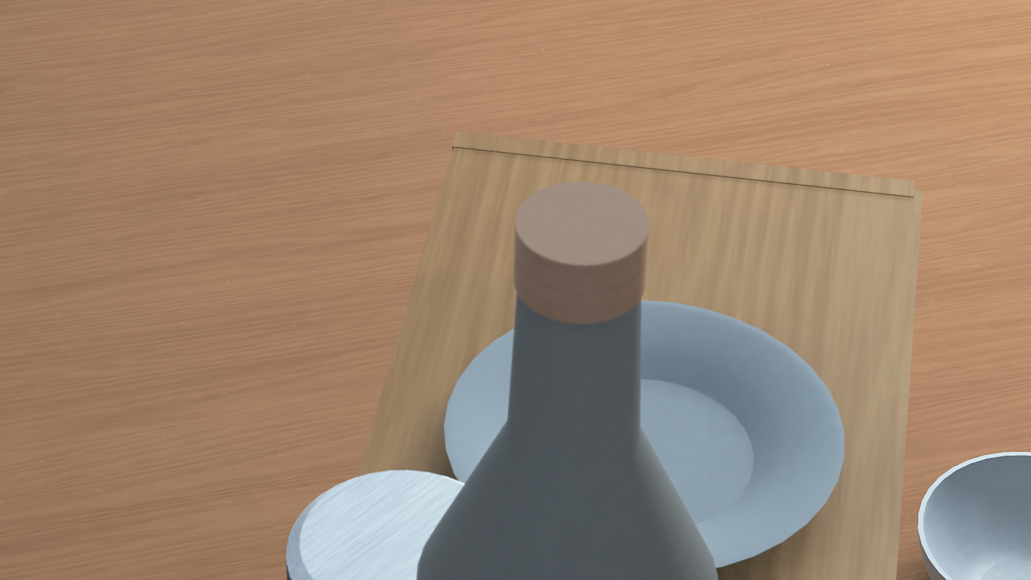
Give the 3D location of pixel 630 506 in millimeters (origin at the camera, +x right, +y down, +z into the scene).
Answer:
(27, 51, 635)

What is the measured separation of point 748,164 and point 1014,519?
0.60 m

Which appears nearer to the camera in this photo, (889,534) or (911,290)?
(889,534)

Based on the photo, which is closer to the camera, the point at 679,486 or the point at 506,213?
the point at 679,486

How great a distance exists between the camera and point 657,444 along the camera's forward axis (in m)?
0.98

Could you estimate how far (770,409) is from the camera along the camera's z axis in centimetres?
98.3

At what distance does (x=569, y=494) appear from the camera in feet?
2.06

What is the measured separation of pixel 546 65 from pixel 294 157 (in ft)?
0.71

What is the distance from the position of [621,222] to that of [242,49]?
1.46 metres

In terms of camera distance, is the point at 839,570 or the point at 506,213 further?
the point at 506,213

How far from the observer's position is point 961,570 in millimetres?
1616

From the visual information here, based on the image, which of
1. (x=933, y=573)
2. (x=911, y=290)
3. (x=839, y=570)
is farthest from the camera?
(x=933, y=573)

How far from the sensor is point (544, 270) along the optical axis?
592mm

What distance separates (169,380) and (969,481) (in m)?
0.52

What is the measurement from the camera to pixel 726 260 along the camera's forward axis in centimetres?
106.3

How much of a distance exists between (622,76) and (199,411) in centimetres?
47.0

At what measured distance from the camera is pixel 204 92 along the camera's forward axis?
1.99 meters

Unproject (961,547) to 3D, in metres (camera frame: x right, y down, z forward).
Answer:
(0.270, 0.156, 1.624)

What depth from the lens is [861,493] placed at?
0.96 metres

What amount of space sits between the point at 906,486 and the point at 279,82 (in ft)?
1.96

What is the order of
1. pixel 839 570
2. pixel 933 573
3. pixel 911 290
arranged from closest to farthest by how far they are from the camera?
pixel 839 570 < pixel 911 290 < pixel 933 573

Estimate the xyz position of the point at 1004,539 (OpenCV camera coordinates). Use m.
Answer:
(0.298, 0.152, 1.635)

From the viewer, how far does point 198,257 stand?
184.3 cm
